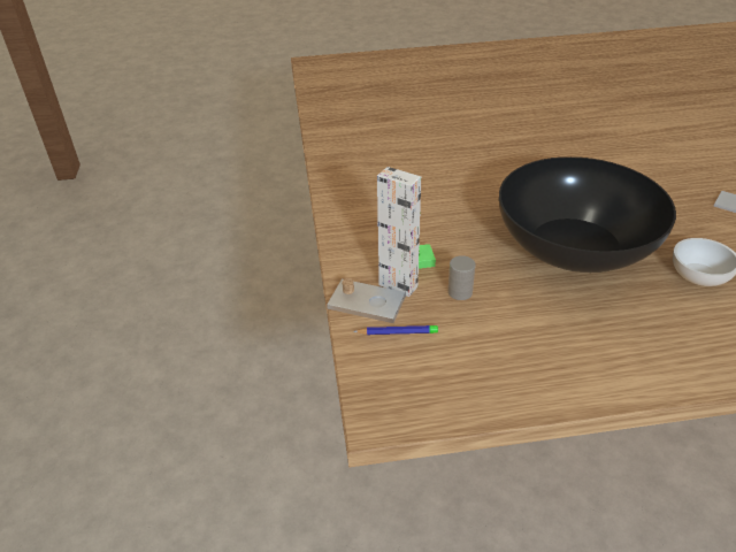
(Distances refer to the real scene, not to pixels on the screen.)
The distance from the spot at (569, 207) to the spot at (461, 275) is 11 inches.
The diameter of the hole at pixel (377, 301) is 1 inch.
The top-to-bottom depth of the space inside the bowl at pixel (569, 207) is 3 inches.
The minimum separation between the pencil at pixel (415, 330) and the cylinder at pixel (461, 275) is 3 inches.
